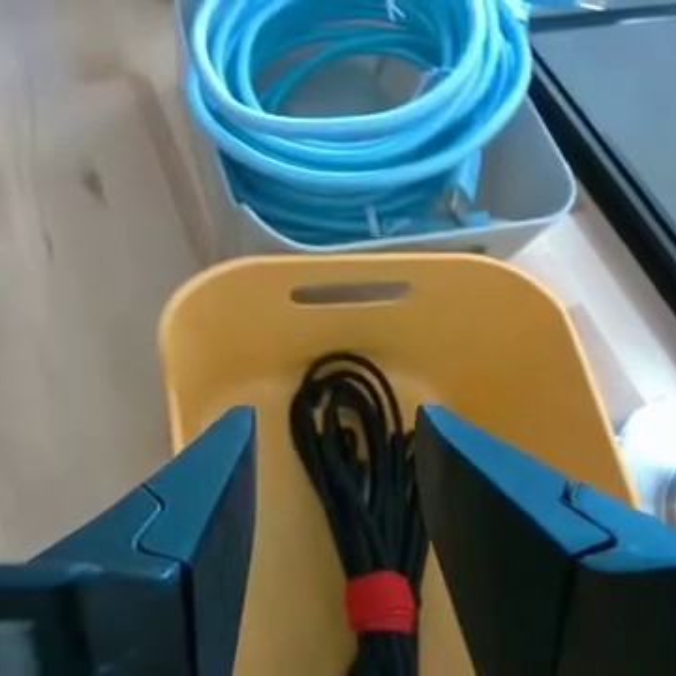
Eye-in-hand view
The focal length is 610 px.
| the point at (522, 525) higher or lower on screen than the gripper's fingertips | lower |
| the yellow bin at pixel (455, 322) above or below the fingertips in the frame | above |
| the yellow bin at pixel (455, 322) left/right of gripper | right |
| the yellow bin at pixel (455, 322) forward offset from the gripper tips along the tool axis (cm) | 13 |
